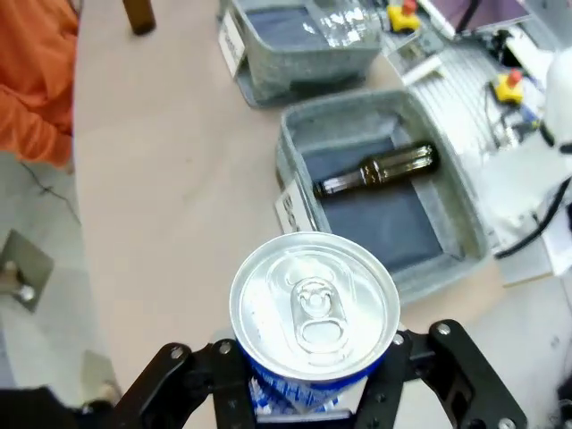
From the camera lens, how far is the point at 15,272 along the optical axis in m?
1.144

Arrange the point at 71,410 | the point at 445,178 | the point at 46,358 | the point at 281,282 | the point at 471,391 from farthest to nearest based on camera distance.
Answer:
the point at 46,358 > the point at 71,410 > the point at 445,178 > the point at 281,282 > the point at 471,391

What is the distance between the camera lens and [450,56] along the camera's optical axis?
2.548 ft

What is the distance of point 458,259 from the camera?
0.424 metres

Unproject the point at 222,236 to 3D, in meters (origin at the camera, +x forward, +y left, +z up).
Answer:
(0.434, 0.089, -0.023)

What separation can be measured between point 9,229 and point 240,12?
1648mm

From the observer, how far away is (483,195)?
2.036 feet

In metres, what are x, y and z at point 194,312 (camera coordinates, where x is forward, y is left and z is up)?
(0.399, 0.121, -0.121)

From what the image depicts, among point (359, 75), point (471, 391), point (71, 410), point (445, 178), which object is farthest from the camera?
point (71, 410)

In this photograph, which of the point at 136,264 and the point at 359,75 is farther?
the point at 359,75

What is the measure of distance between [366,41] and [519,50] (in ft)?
2.060

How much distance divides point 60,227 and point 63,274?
23.3cm

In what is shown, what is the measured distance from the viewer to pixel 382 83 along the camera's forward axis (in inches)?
21.49

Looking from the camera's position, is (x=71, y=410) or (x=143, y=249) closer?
(x=143, y=249)

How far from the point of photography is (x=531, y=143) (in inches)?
18.98

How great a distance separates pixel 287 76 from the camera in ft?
1.444

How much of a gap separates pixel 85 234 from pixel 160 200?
130 mm

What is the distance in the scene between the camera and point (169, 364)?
0.095m

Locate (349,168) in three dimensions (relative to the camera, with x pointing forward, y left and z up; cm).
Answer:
(43.7, -8.6, 7.1)

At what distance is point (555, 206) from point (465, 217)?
0.317m

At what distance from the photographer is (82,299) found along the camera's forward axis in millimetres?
1178

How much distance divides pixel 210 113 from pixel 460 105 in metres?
0.627
